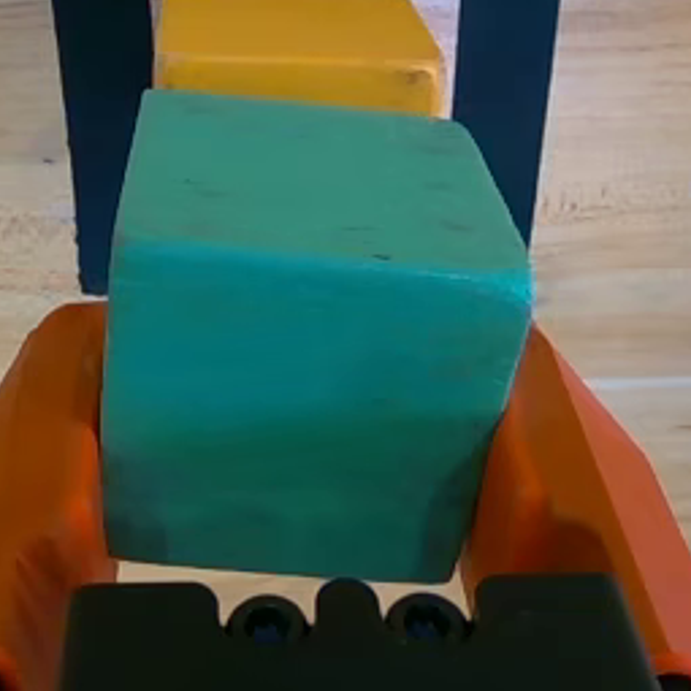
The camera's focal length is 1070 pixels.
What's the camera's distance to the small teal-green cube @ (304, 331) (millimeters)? From the viewpoint of this photo, the small teal-green cube @ (304, 331) is 106mm away.
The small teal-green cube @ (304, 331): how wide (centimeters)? In reality, the small teal-green cube @ (304, 331) is 4cm wide.
